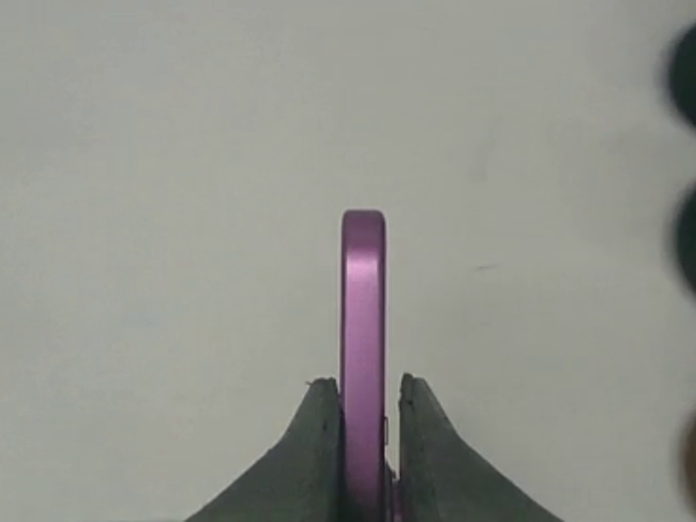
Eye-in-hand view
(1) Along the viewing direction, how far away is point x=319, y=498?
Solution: The camera is 8.7 cm from point x=319, y=498.
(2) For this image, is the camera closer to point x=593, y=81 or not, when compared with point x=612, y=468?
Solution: No.
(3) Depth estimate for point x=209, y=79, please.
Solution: Around 54.9 cm.
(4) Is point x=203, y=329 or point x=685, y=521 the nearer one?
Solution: Point x=685, y=521 is nearer.
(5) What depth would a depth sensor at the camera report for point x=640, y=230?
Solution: Around 42.9 cm.
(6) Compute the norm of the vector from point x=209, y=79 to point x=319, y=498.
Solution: About 49.9 cm apart.
